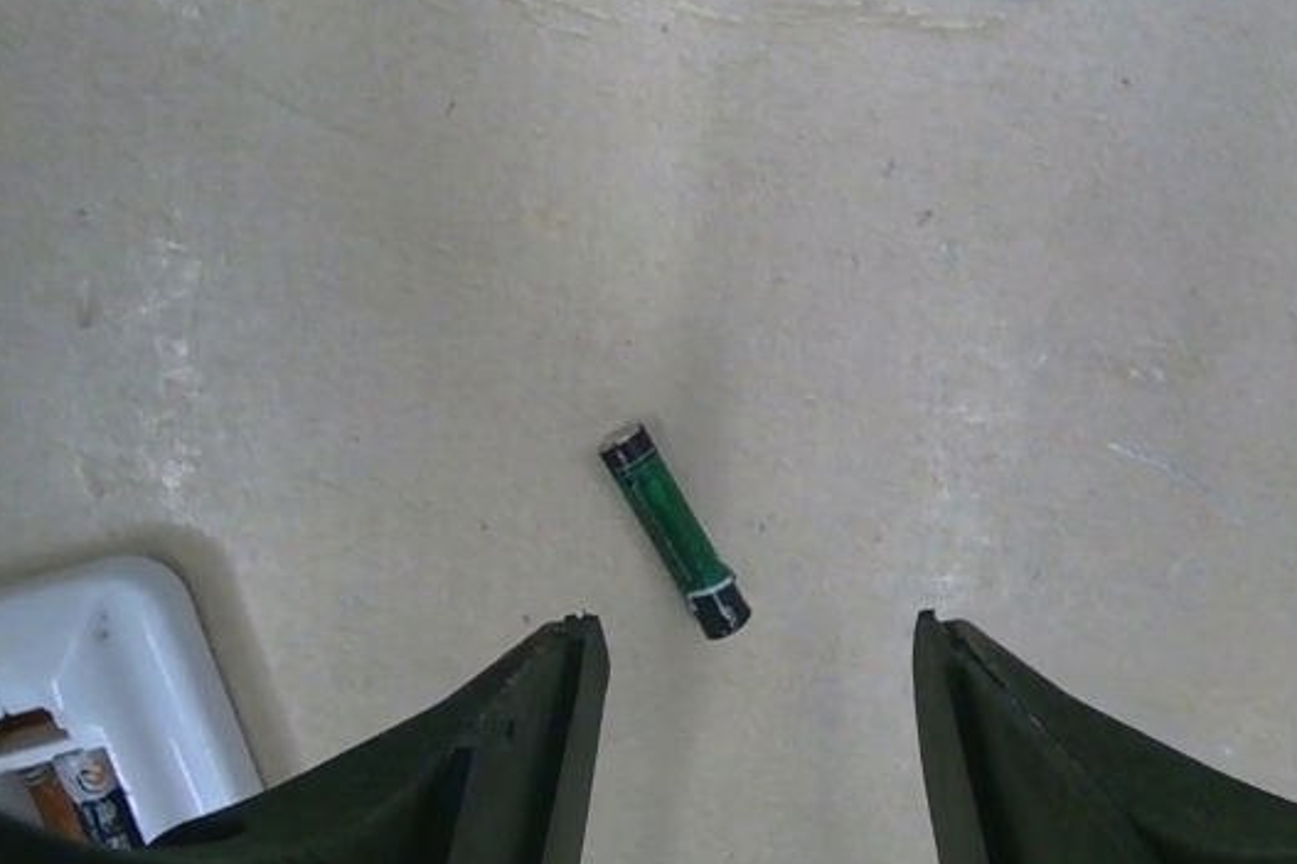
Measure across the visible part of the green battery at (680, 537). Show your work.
Physical size: about 4.4 cm
Endpoints: (617, 431), (735, 630)
Size in the image = sqrt((735 - 617)^2 + (630 - 431)^2) = 231 px
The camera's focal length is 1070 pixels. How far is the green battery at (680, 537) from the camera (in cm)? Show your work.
Distance = focal length * physical size / size in the image = 1070 * 4.4 / 231 = 20.4 cm
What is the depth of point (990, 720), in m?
0.095
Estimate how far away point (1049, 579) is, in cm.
22.2
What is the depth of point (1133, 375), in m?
0.216
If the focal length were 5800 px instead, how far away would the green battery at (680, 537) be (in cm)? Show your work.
Distance = focal length * physical size / size in the image = 5800 * 4.4 / 231 = 110.5 cm
